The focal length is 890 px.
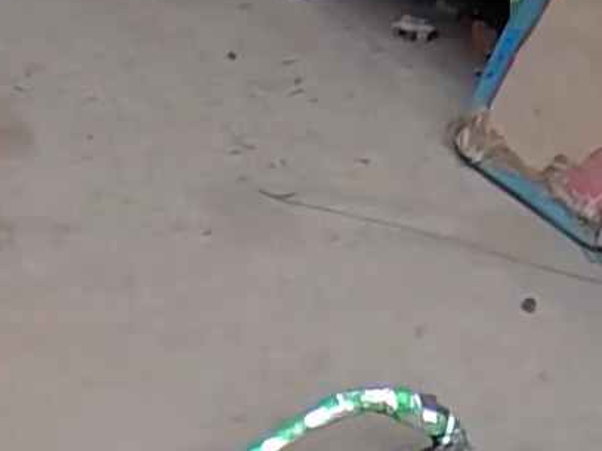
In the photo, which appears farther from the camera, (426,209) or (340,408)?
(426,209)

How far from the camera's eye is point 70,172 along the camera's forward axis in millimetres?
978

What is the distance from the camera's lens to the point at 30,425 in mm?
714

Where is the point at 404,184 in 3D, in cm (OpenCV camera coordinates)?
(12.1, -4.8, 103.3)

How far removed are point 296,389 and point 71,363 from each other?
189 mm

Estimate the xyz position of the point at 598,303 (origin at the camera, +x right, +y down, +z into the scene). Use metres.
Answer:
(0.304, 0.081, 0.900)

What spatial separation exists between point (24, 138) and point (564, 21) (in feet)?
2.066

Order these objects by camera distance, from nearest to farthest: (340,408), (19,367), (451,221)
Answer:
(340,408) → (19,367) → (451,221)

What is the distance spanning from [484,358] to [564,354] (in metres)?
0.080

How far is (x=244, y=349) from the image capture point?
78.5 centimetres

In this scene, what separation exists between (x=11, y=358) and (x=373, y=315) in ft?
1.043

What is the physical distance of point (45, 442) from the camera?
27.64 inches

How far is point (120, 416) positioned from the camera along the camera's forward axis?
0.731m

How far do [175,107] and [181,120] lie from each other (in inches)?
0.75

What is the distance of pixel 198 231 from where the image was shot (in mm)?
932

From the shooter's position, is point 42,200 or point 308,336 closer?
point 308,336

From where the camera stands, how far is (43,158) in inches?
39.25

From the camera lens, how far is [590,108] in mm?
986

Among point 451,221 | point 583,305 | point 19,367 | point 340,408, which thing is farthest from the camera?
point 451,221

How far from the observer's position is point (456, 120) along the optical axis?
1.124 m

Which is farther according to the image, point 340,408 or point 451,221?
point 451,221

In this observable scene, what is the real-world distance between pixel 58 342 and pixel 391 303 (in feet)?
0.995

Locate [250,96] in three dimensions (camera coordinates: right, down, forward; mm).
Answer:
(-68, -176, 1221)
